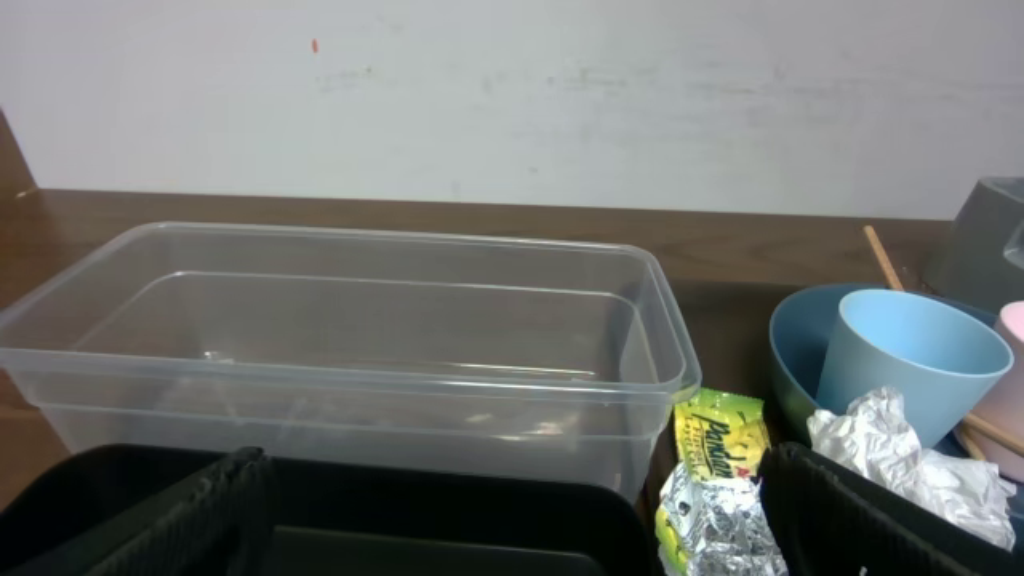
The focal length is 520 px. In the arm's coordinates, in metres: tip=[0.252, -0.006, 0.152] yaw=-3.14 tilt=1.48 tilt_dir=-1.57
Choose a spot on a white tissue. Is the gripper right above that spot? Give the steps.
White tissue: at (866, 439)
Going straight down, the gripper lands: below the image
Offset right in the image ≈ 0.164 m
Offset up in the image ≈ 0.100 m
Image right, in the arm's axes = (cos(yaw), sin(yaw)) = (cos(-3.14), sin(-3.14)) = (-1.000, -0.002)
Image up, in the arm's axes = (-sin(yaw), cos(yaw)) = (0.002, -1.000)
Move = offset right · image right + offset up · image up = 0.164 · (-1.000, -0.002) + 0.100 · (0.002, -1.000) = (-0.164, -0.100) m
Goal = tip + move = (0.252, -0.006) + (-0.164, -0.100) = (0.088, -0.106) m
Length of the move = √((-0.164)² + (-0.100)²) = 0.192 m
Lined up (within 0.02 m)? 0.192 ≥ 0.02, so no
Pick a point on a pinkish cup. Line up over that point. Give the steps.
Pinkish cup: at (1000, 407)
Going straight down, the gripper lands: below the image
Offset right in the image ≈ 0.268 m
Offset up in the image ≈ 0.141 m
Image right, in the arm's axes = (cos(yaw), sin(yaw)) = (cos(-3.14), sin(-3.14)) = (-1.000, -0.002)
Image up, in the arm's axes = (-sin(yaw), cos(yaw)) = (0.002, -1.000)
Move = offset right · image right + offset up · image up = 0.268 · (-1.000, -0.002) + 0.141 · (0.002, -1.000) = (-0.268, -0.142) m
Goal = tip + move = (0.252, -0.006) + (-0.268, -0.142) = (-0.016, -0.148) m
Length of the move = √((-0.268)² + (-0.142)²) = 0.303 m
Already lined up (within 0.02 m)? 0.303 ≥ 0.02, so no
